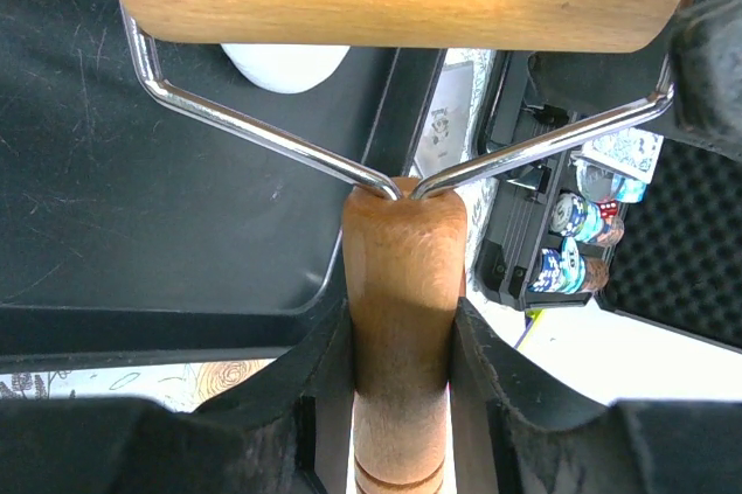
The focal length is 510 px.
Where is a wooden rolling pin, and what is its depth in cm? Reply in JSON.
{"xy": [576, 6], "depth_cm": 8.2}
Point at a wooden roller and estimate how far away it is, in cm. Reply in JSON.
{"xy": [404, 235], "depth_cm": 10.4}
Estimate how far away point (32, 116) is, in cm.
16.7
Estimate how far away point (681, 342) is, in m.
0.589
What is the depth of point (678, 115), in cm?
6.0
